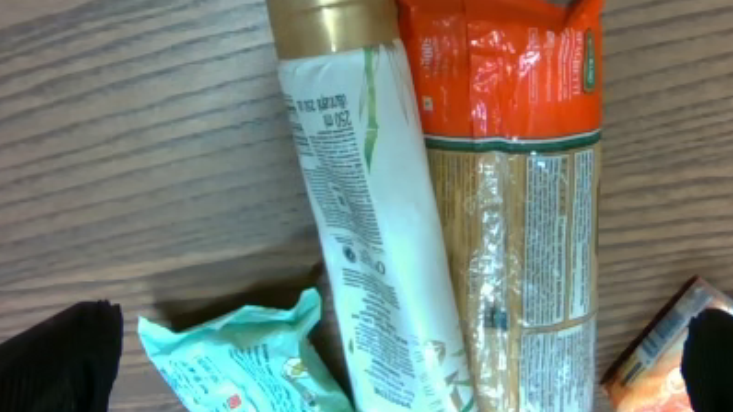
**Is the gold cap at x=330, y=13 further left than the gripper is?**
yes

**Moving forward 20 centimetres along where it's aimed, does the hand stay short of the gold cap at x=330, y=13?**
no

